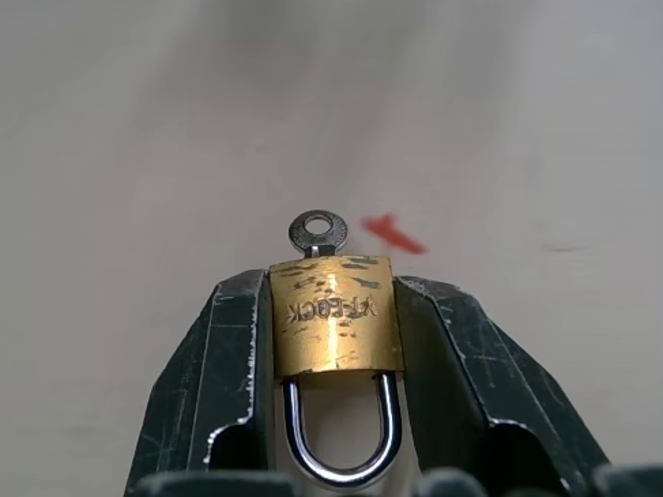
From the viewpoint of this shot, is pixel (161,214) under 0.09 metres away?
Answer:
no
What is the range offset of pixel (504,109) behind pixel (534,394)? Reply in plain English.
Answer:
Along the depth axis, pixel (504,109) lies beyond pixel (534,394) by 0.080 metres.
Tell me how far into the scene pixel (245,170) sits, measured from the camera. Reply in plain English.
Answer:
The distance between the lens and pixel (245,170) is 0.132 metres.
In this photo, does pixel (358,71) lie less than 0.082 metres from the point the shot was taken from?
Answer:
no
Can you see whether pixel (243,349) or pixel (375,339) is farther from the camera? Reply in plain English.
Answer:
Given pixel (243,349) and pixel (375,339), the farther one from the lens is pixel (375,339).
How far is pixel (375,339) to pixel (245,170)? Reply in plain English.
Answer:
The vector from pixel (375,339) to pixel (245,170) has a length of 0.060 metres.
